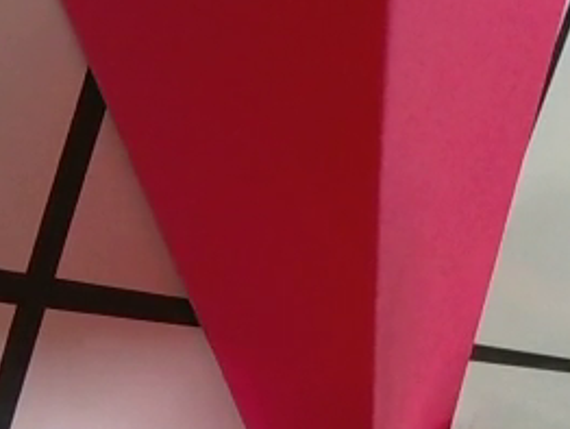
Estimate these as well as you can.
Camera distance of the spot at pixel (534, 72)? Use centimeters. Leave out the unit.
16.9
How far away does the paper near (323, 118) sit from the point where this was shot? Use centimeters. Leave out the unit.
11.9
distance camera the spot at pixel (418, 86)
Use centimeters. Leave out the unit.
13.4
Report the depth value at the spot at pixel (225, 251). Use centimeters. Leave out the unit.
12.0
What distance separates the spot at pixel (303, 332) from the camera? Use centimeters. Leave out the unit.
12.7
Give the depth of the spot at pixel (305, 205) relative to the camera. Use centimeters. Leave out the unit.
12.1
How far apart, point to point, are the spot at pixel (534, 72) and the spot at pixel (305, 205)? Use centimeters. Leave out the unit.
7.2
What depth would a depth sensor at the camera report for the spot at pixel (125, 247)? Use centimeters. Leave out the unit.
11.5
